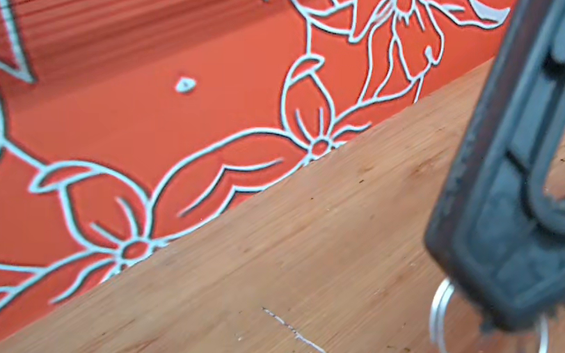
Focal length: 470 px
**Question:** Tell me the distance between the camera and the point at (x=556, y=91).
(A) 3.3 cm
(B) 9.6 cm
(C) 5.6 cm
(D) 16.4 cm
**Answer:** C

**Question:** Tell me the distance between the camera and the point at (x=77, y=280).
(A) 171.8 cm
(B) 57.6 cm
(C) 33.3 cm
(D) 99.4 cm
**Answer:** B

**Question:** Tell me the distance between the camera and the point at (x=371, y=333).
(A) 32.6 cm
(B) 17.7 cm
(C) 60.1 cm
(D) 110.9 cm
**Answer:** A

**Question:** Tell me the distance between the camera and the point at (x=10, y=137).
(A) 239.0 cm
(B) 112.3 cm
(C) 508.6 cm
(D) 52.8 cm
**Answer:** D

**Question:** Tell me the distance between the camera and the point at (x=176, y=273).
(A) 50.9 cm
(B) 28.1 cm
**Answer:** A

